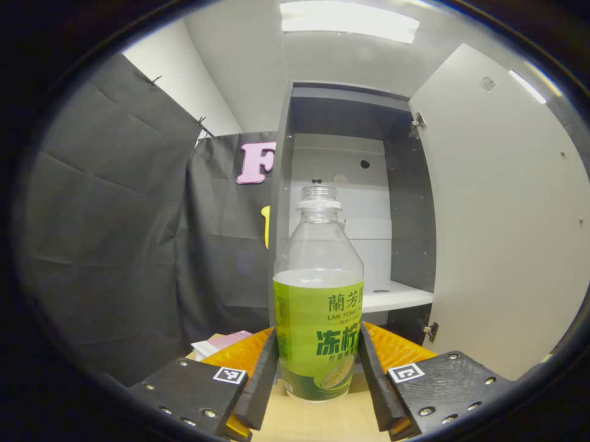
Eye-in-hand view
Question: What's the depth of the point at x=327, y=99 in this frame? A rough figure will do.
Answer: 46 centimeters

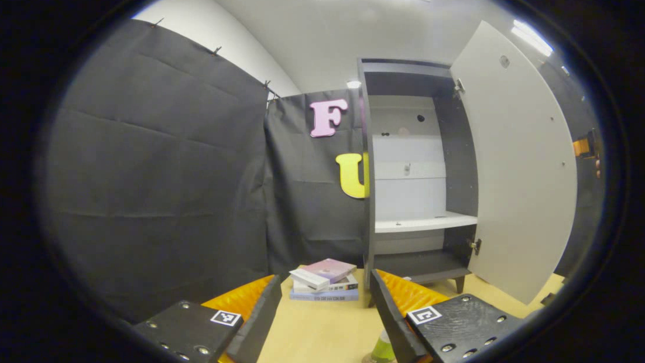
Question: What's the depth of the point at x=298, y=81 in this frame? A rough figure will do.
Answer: 289 centimeters

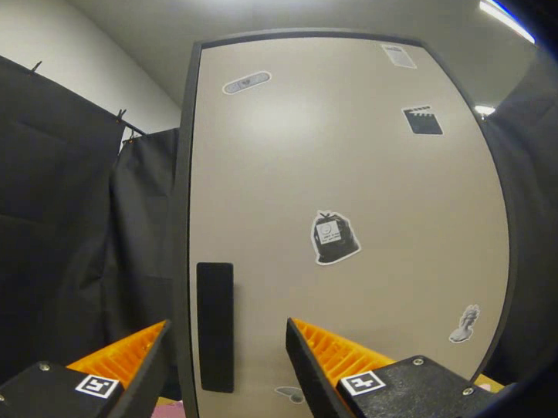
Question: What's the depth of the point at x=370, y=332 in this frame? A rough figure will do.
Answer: 19 centimeters

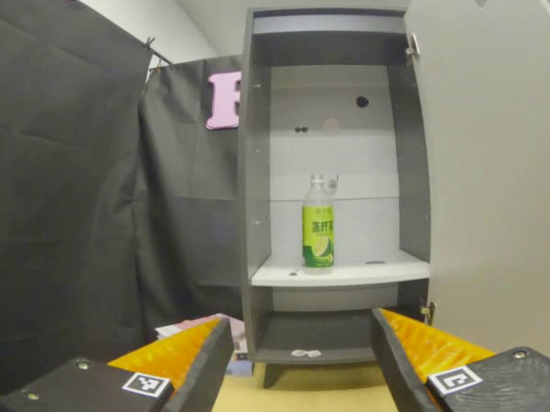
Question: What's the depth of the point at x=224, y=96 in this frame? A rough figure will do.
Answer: 130 centimeters

